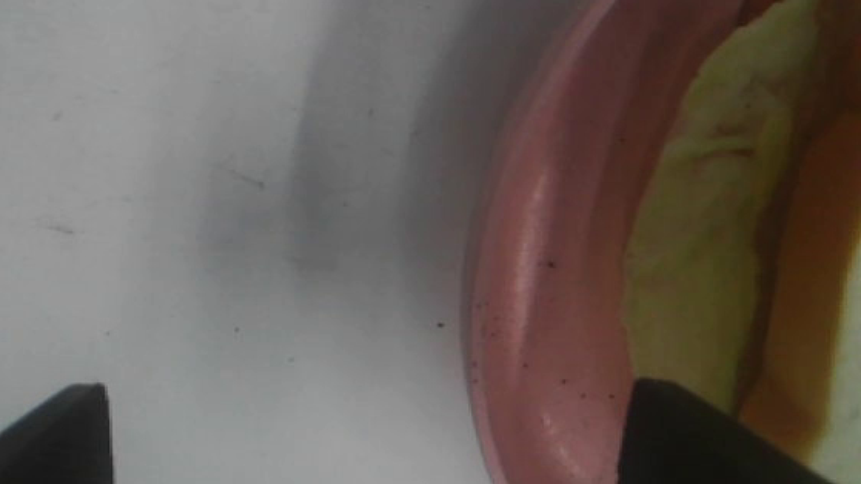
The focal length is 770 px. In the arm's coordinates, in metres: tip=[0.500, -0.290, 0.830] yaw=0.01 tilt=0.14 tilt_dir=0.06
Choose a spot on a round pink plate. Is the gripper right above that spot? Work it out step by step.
Round pink plate: pixel (536, 301)
Where the gripper would land: (321, 259)
Gap right in the picture ≈ 0.054 m
Gap up in the picture ≈ -0.011 m
Picture right, in the arm's axes = (cos(yaw), sin(yaw)) = (cos(0.01), sin(0.01)) = (1.000, 0.010)
Picture up, in the arm's axes = (-sin(yaw), cos(yaw)) = (-0.010, 1.000)
Move = gap right · picture right + gap up · picture up = 0.054 · (1.000, 0.010) + (-0.011) · (-0.010, 1.000) = (0.054, -0.010) m
Goal = tip + move = (0.500, -0.290) + (0.054, -0.010) = (0.554, -0.300) m
Distance to move = √(0.054² + (-0.010)²) = 0.055 m
Lined up (within 0.02 m)? 0.055 ≥ 0.02, so no
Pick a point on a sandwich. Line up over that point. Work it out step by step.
Sandwich: pixel (693, 205)
Where the gripper would land: (321, 259)
Gap right in the picture ≈ 0.080 m
Gap up in the picture ≈ 0.020 m
Picture right, in the arm's axes = (cos(yaw), sin(yaw)) = (cos(0.01), sin(0.01)) = (1.000, 0.010)
Picture up, in the arm's axes = (-sin(yaw), cos(yaw)) = (-0.010, 1.000)
Move = gap right · picture right + gap up · picture up = 0.080 · (1.000, 0.010) + 0.020 · (-0.010, 1.000) = (0.080, 0.021) m
Goal = tip + move = (0.500, -0.290) + (0.080, 0.021) = (0.580, -0.269) m
Distance to move = √(0.080² + 0.021²) = 0.083 m
Lined up to begin with (within 0.02 m)? 0.083 ≥ 0.02, so no
